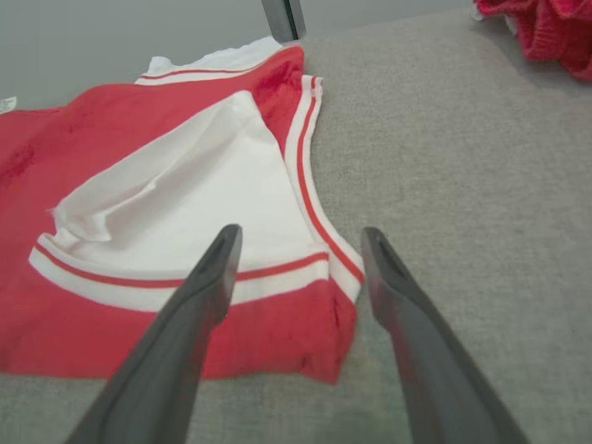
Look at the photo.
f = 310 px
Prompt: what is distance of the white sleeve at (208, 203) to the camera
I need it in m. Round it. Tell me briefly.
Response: Approximately 0.16 meters.

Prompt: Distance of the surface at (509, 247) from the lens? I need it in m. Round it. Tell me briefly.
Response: Somewhere near 0.12 meters.

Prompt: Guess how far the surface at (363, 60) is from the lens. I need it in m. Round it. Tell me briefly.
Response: Approximately 0.23 meters.

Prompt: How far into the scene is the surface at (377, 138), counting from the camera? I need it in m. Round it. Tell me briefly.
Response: About 0.17 meters from the camera.

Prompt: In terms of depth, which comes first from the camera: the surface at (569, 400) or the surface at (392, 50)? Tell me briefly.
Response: The surface at (569, 400), by the look of it.

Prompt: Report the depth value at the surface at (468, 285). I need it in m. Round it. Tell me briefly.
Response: 0.12 meters from the camera.

